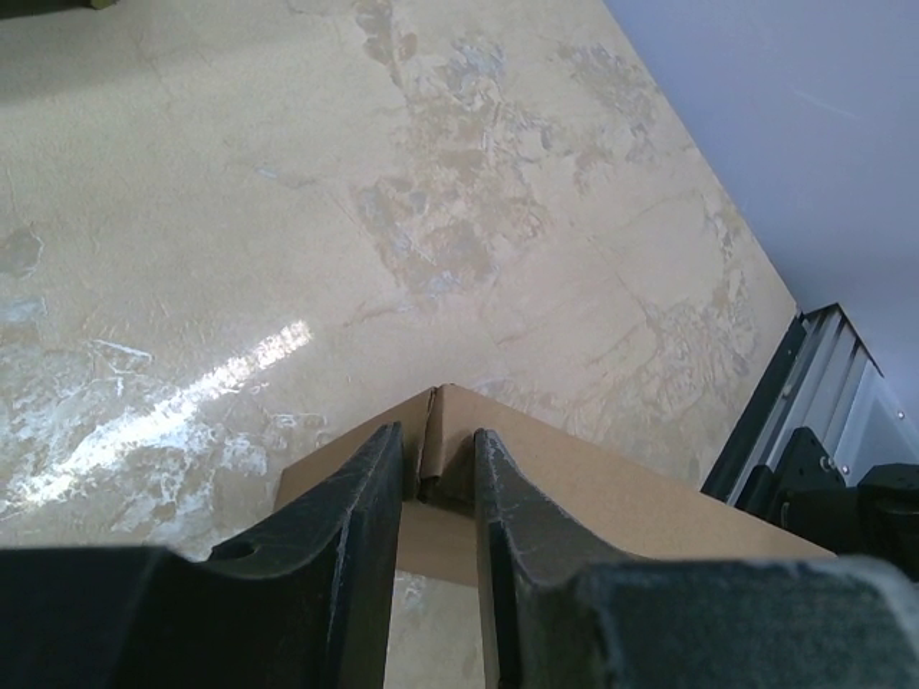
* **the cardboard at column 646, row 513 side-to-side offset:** right by 64 millimeters
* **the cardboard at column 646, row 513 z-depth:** 174 millimeters
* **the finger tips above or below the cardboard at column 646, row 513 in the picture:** above
